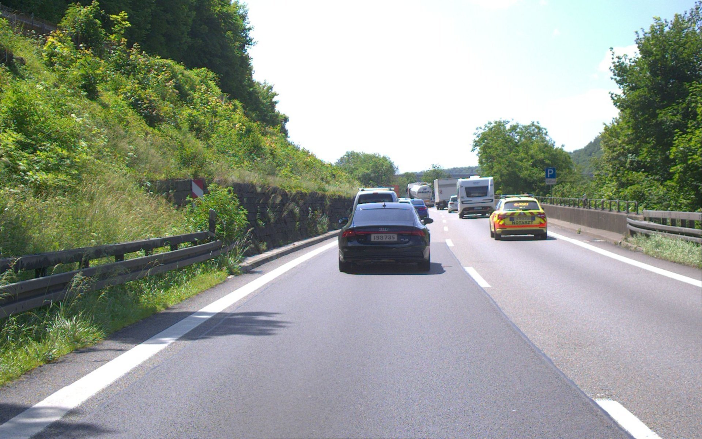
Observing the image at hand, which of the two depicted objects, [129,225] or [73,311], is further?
[129,225]

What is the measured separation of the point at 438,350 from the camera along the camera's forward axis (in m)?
12.5

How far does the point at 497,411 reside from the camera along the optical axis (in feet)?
29.5

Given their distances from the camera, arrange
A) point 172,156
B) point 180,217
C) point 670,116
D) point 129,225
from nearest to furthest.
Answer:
point 129,225, point 180,217, point 172,156, point 670,116

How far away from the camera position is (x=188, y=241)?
22.3 m

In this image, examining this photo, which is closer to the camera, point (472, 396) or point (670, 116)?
point (472, 396)

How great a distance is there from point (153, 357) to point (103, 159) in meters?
13.9

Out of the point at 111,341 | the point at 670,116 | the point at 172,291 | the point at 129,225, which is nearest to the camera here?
the point at 111,341

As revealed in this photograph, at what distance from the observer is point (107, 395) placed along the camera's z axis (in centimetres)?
969

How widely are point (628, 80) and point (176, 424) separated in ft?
144

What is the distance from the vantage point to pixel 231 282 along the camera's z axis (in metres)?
22.1

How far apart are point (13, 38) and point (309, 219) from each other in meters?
14.9

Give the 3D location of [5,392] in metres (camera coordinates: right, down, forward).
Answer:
(-2.69, 1.38, 9.82)

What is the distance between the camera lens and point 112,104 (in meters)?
33.3

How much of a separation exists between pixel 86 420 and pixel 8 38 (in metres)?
23.4

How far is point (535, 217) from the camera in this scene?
4161 centimetres

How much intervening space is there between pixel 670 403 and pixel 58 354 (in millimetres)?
5471

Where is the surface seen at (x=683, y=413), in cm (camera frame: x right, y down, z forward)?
(239, 141, 896)

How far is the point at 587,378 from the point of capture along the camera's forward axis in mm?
10604

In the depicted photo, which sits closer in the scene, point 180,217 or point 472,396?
point 472,396

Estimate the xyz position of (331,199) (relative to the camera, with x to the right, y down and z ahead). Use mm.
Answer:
(-753, -659, 54990)

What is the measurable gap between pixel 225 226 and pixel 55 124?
3.86 m

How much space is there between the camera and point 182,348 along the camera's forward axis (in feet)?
41.5
